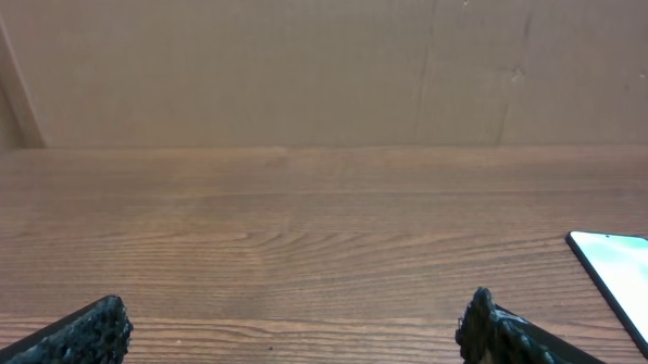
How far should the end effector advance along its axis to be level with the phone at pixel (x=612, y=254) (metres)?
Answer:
Roughly 0.214 m.
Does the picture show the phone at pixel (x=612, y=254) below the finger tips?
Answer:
No.
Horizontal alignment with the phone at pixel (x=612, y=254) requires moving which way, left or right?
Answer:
Easy: right.
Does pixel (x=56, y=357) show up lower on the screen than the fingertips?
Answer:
Yes.
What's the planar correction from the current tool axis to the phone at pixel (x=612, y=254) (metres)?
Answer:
It's 0.310 m to the right and 0.138 m down.
